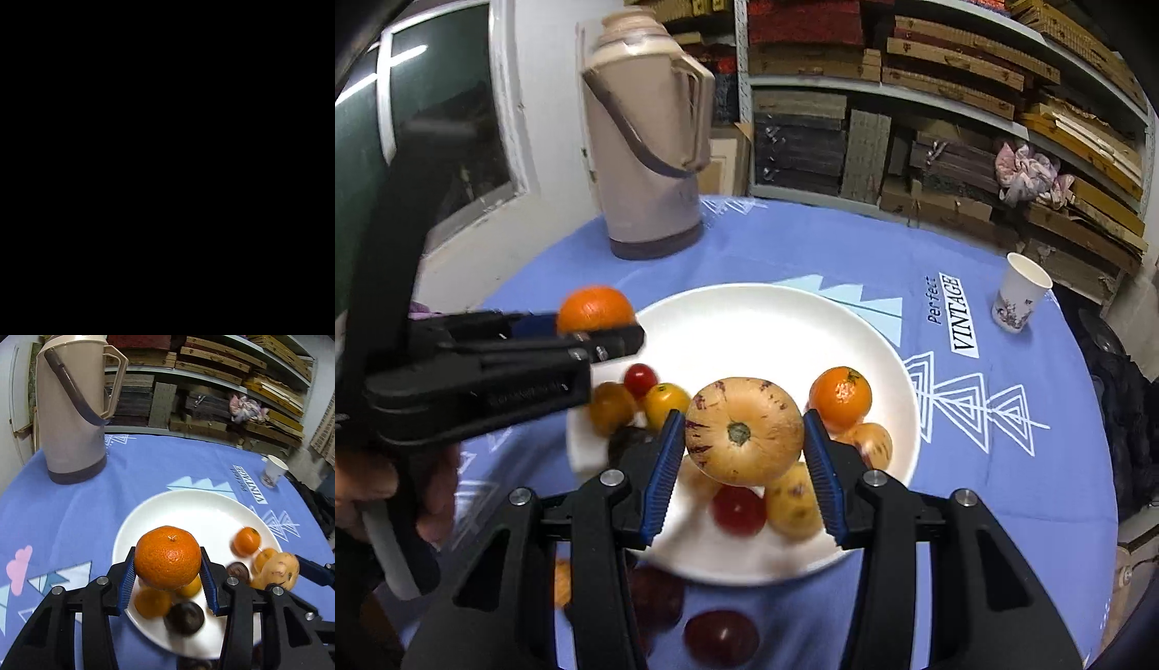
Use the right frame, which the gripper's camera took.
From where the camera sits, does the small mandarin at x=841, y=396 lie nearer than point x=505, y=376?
nope
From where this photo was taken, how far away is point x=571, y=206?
approx. 124.6 cm
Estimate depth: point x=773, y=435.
approx. 10.9 cm
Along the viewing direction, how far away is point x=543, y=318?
approx. 16.3 cm
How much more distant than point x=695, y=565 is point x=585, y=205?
approx. 117.5 cm
